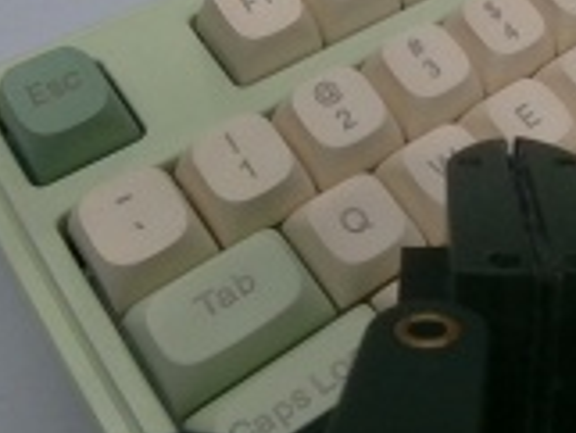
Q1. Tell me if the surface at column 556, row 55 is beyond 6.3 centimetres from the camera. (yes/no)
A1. Yes.

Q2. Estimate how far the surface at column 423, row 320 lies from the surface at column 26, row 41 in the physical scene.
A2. ~15.2 centimetres.

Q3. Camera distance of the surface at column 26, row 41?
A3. ~19.4 centimetres.

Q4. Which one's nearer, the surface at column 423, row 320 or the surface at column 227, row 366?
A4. The surface at column 423, row 320.

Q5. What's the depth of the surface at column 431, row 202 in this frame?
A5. ~12.7 centimetres.

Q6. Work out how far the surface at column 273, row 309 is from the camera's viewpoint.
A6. ~11.9 centimetres.

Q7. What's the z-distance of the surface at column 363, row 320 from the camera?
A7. ~12.0 centimetres.

